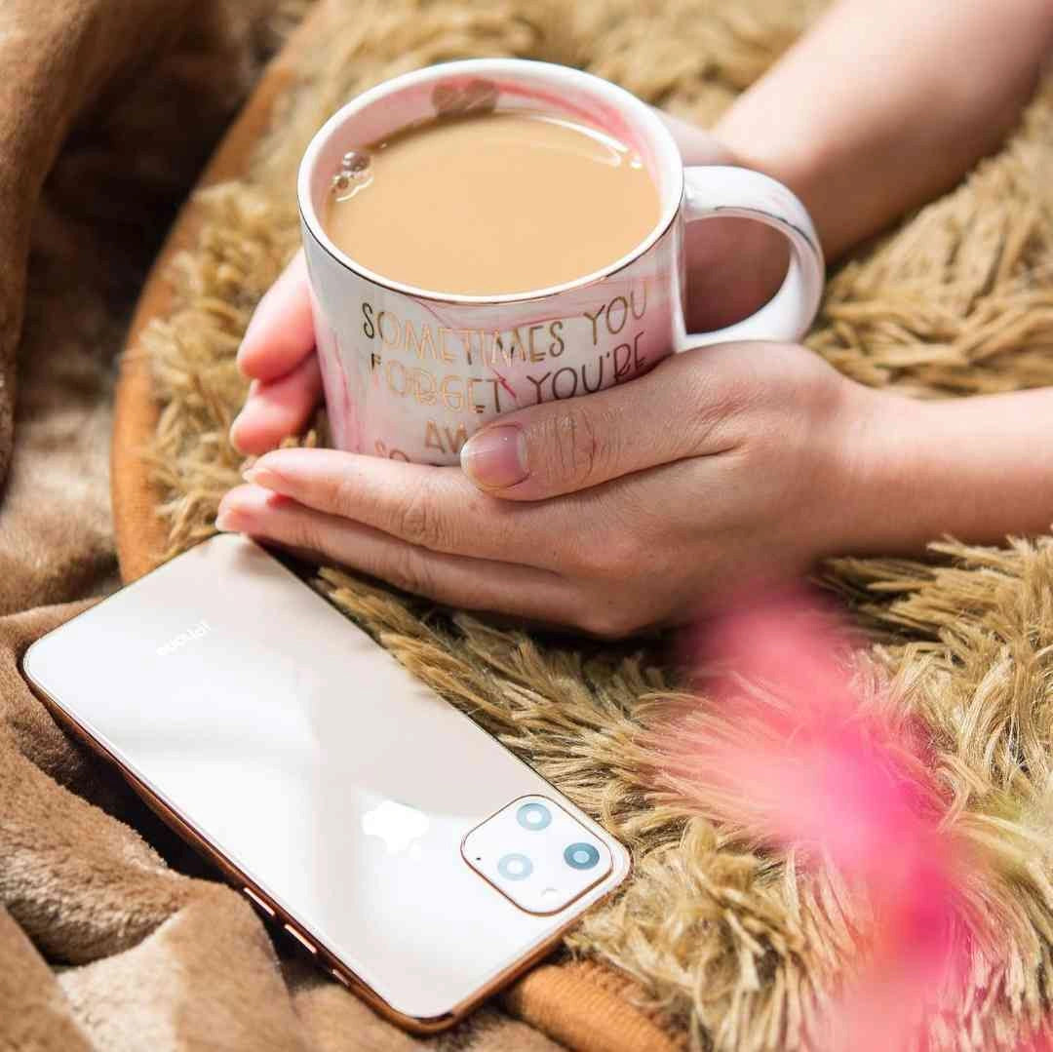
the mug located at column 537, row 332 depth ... 0.464 m
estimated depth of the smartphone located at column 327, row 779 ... 0.486 m
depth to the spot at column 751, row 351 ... 0.515 m
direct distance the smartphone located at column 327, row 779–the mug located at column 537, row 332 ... 0.117 m
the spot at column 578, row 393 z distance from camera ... 0.489 m
